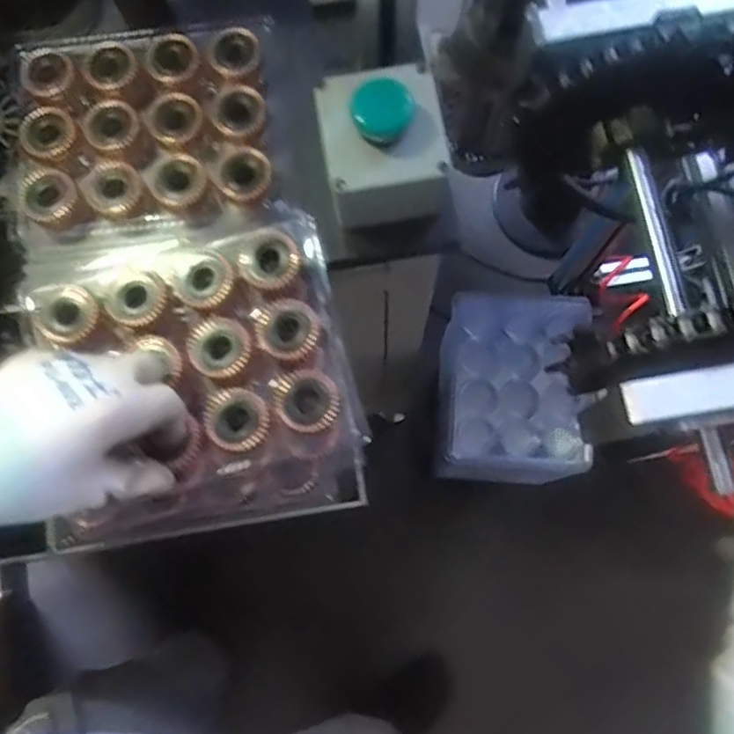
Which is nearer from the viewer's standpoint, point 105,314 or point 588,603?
point 105,314

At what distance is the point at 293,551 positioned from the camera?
4.737 ft

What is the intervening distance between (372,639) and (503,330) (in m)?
0.86

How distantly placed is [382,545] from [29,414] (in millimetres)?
1176

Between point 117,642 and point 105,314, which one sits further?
point 117,642

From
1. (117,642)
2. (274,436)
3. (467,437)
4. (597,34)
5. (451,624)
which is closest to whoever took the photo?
(274,436)

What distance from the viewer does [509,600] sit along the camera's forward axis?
4.371 feet

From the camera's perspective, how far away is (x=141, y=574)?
141.0 cm

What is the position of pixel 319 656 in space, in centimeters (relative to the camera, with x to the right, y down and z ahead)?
(-9.9, 59.9, 140.7)

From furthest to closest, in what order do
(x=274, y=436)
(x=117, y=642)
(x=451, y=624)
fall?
1. (x=451, y=624)
2. (x=117, y=642)
3. (x=274, y=436)

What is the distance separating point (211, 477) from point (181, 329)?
9.7 centimetres

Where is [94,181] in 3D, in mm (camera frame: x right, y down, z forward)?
(-188, -128, 468)

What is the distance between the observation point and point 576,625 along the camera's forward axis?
1.28 meters

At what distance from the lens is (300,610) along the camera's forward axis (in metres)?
1.44

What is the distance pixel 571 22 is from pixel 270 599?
4.128 feet

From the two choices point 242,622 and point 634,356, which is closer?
point 634,356

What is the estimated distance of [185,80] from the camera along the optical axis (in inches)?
19.10

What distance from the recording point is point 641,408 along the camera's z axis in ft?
1.35

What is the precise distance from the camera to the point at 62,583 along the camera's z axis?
1.24 metres

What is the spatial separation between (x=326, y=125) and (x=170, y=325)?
0.16m

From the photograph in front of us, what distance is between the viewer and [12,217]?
0.47m

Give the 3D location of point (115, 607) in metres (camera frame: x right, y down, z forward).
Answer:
(-0.500, 0.479, 1.351)

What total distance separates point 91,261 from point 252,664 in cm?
118.5
